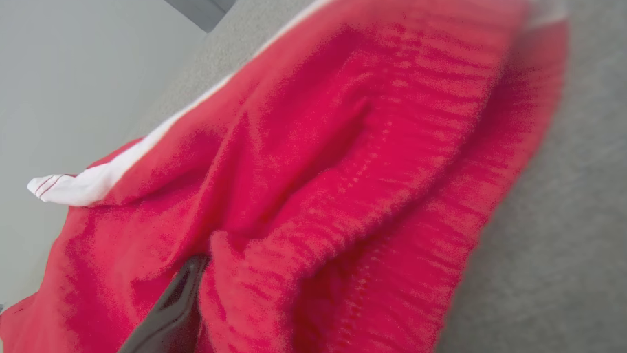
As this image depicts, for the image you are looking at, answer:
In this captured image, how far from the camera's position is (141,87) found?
52.9 cm

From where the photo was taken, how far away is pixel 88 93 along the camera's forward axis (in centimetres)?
50.5

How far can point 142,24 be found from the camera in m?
0.466

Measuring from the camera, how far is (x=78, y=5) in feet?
1.382

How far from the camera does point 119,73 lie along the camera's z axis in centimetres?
50.3

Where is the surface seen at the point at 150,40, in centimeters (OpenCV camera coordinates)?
(-22.9, -19.1, 48.5)

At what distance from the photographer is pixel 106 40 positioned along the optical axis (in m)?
0.463

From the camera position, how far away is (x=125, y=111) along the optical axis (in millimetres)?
548

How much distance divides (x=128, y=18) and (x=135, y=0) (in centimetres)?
2.6

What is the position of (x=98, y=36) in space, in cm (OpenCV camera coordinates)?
(-29.0, -19.0, 45.5)

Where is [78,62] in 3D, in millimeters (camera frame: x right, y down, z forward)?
(-333, -163, 469)

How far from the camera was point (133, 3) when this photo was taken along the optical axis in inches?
17.49

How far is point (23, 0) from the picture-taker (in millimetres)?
395
